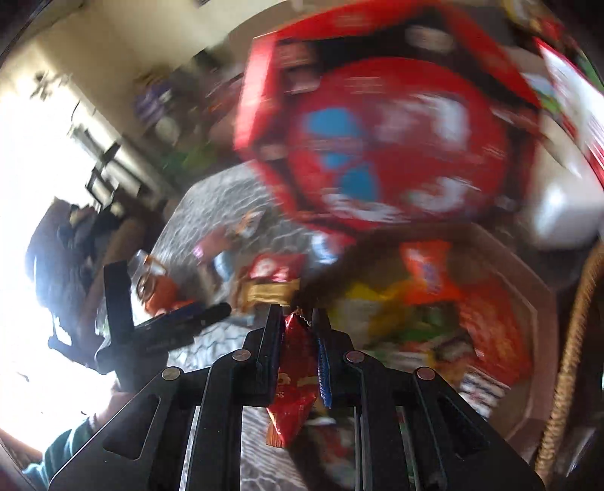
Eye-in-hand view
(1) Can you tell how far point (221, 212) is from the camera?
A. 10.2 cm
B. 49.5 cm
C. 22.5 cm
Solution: B
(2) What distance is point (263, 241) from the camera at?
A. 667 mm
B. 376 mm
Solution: B
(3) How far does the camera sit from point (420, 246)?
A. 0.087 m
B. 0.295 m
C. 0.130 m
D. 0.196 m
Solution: D
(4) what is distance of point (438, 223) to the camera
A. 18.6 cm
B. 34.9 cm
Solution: A
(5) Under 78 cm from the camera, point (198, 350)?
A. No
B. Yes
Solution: B
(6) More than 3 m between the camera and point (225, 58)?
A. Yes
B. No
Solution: B
